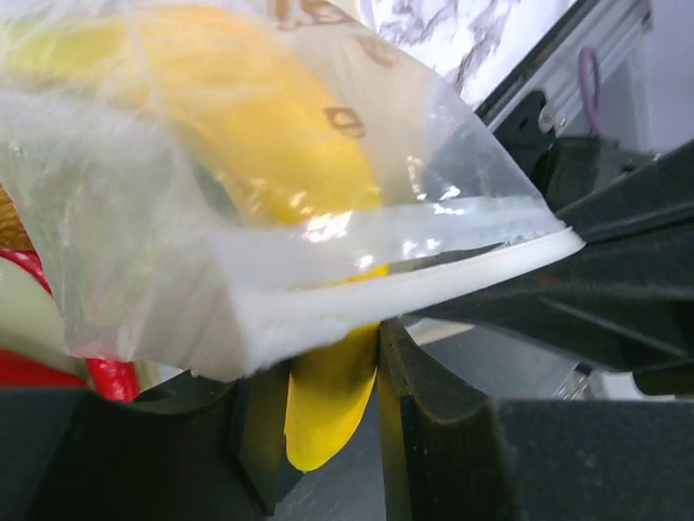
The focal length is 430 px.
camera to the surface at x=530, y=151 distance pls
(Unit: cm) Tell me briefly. The camera sees the surface at x=530, y=151 at a depth of 42.6 centimetres.
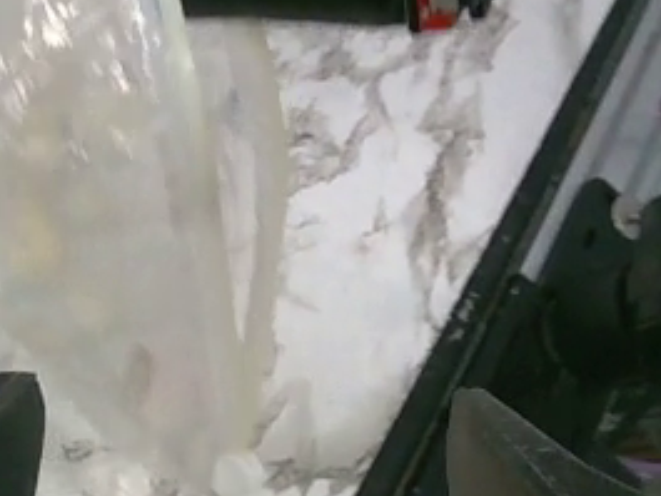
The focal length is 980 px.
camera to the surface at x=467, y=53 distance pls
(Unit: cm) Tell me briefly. The camera sees the surface at x=467, y=53 at a depth of 58.5 centimetres.
